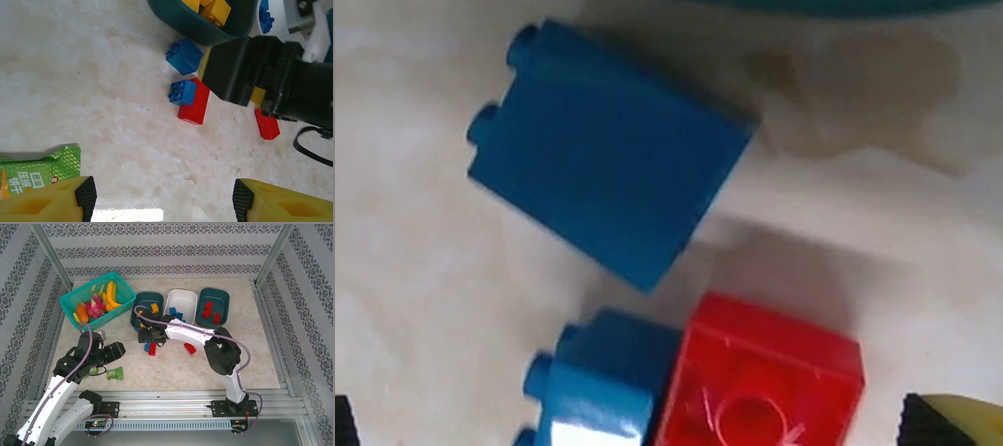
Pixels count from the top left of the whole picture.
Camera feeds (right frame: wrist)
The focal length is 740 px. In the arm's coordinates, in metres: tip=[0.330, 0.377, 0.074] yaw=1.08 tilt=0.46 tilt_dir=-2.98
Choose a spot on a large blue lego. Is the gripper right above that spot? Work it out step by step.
Large blue lego: pixel (610, 151)
Where the gripper would land: (692, 333)
Gap right in the image ≈ -0.013 m
Gap up in the image ≈ 0.033 m
Image right, in the arm's axes = (cos(yaw), sin(yaw)) = (cos(1.08), sin(1.08)) = (0.471, 0.882)
Image up, in the arm's axes = (-sin(yaw), cos(yaw)) = (-0.882, 0.471)
Move = gap right × image right + gap up × image up = -0.013 × (0.471, 0.882) + 0.033 × (-0.882, 0.471) = (-0.035, 0.004) m
New position = tip + move = (0.330, 0.377) + (-0.035, 0.004) = (0.295, 0.381) m
Length of the move = √((-0.035)² + 0.004²) = 0.035 m
Lined up (within 0.02 m)? 0.035 ≥ 0.02, so no
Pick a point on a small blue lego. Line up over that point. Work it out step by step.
Small blue lego: pixel (595, 424)
Where the gripper would land: (692, 333)
Gap right in the image ≈ -0.016 m
Gap up in the image ≈ -0.015 m
Image right, in the arm's axes = (cos(yaw), sin(yaw)) = (cos(1.08), sin(1.08)) = (0.471, 0.882)
Image up, in the arm's axes = (-sin(yaw), cos(yaw)) = (-0.882, 0.471)
Move = gap right × image right + gap up × image up = -0.016 × (0.471, 0.882) + (-0.015) × (-0.882, 0.471) = (0.006, -0.021) m
New position = tip + move = (0.330, 0.377) + (0.006, -0.021) = (0.336, 0.356) m
Length of the move = √(0.006² + (-0.021)²) = 0.022 m
Lined up already (within 0.02 m)? 0.022 ≥ 0.02, so no
